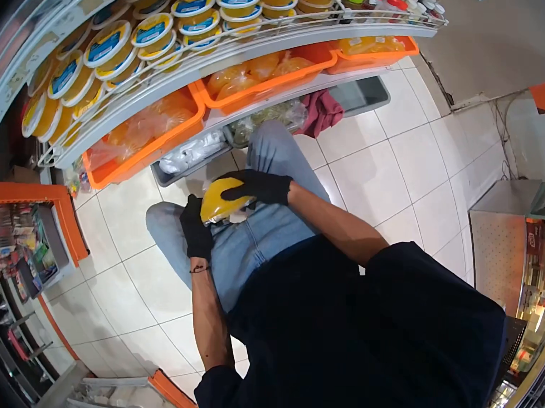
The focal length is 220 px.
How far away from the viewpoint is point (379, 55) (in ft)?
1.410

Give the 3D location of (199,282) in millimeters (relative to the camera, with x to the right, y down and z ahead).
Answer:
(-151, 161, 415)

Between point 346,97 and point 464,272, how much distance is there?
1.507 meters

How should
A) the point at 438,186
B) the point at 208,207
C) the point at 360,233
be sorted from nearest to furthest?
the point at 360,233
the point at 208,207
the point at 438,186

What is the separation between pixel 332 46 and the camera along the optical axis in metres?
0.398

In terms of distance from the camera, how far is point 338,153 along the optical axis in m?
1.037

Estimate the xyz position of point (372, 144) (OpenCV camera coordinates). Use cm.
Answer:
(52.8, -32.1, 105.1)

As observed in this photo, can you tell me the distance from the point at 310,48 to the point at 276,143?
0.807 ft

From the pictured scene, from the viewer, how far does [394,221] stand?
1063 millimetres

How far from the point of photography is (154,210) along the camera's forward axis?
1.747 ft

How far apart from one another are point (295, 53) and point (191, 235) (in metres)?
0.470

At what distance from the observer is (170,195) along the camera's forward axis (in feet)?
3.146

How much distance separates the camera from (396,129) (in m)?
1.058

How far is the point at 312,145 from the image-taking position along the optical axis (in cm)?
102.7

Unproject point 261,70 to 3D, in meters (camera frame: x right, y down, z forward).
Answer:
(-0.028, -0.285, 0.409)

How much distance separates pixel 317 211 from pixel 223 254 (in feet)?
0.731

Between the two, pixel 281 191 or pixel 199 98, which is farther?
pixel 281 191

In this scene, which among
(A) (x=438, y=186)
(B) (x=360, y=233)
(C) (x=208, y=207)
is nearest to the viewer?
(B) (x=360, y=233)

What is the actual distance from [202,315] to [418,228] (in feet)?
3.979

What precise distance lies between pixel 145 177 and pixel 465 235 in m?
2.048

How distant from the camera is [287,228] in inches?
18.16

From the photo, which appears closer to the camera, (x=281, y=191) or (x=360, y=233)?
(x=360, y=233)

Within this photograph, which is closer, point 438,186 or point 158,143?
point 158,143
